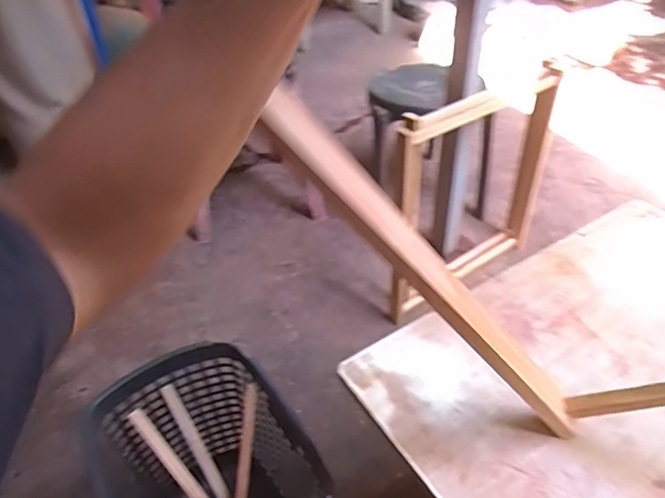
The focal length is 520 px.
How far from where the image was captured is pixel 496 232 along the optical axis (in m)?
1.879

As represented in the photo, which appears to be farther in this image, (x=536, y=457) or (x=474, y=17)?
(x=474, y=17)

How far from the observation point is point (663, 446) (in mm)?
617

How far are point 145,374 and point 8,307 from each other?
78.3cm

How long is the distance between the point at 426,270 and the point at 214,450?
2.796 feet

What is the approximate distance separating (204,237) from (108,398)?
3.409 ft

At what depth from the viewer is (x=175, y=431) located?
108.7 centimetres

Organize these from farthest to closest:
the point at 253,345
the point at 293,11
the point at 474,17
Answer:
1. the point at 253,345
2. the point at 474,17
3. the point at 293,11

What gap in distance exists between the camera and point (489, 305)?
2.593 ft

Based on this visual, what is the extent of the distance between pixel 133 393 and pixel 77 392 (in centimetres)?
57.2

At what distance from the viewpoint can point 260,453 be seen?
1109 millimetres

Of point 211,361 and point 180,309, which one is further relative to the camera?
point 180,309

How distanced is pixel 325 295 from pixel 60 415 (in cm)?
81.6

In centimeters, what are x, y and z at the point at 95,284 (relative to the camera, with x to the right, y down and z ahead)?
(-12.6, 1.9, 27.8)

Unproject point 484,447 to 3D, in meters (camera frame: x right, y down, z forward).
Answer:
(0.182, 0.238, 0.624)

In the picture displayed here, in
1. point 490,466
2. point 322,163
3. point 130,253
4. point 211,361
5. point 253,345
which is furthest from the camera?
point 253,345

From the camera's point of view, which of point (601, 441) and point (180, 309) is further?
point (180, 309)

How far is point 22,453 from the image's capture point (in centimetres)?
132.9

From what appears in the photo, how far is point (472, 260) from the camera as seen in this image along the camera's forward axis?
1.683 m

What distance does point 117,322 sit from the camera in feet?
5.169

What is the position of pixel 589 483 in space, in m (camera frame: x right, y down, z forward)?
(0.289, 0.263, 0.587)

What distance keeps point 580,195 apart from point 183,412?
175.1 cm

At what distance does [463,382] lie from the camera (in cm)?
69.3
